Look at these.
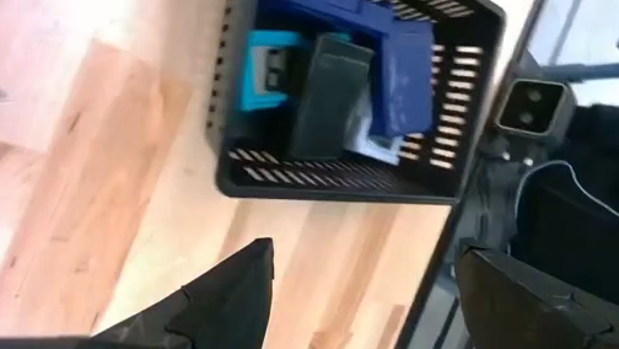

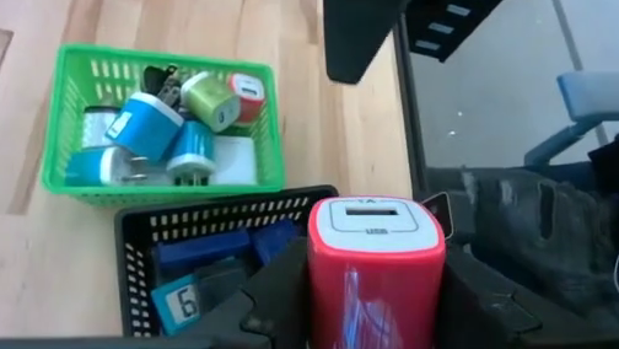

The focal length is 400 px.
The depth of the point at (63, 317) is 26.9 centimeters.
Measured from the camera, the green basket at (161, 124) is 27.8 centimeters away.
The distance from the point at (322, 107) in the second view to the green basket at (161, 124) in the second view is 17.4 centimeters.
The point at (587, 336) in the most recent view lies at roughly 5.3 centimeters from the camera.
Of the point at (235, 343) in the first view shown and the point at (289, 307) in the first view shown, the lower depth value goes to the point at (235, 343) in the first view shown.
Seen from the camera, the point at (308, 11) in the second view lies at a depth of 45.3 centimeters.
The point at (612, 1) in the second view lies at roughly 245.8 centimeters from the camera.
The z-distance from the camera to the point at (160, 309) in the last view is 27.1 centimeters.
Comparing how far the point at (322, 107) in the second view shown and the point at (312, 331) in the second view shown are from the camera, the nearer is the point at (312, 331) in the second view shown.
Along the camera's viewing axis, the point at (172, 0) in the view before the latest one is 17.0 centimeters out.
